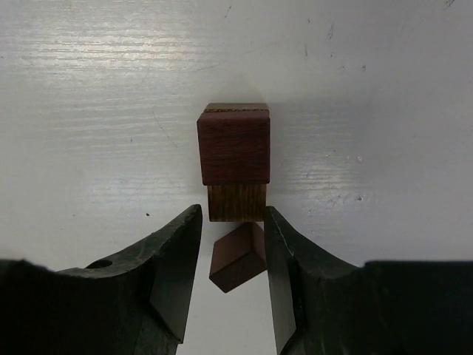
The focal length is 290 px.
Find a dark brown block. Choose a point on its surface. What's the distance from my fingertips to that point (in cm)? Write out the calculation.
Where the fingertips would meet: pixel (231, 212), depth ≈ 14.9 cm
Dark brown block: pixel (233, 137), depth ≈ 11.8 cm
Ahead = object depth - fingertip depth = 11.8 - 14.9 = -3.1 cm
Right of the fingertips ≈ 0.2 cm
Down from the fingertips ≈ -3.5 cm
Distance = √(ahead² + right² + down²) = √((-3.1)² + 0.2² + (-3.5)²) = 4.7 cm
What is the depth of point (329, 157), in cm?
15.3
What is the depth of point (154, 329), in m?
0.08
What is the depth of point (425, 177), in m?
0.16
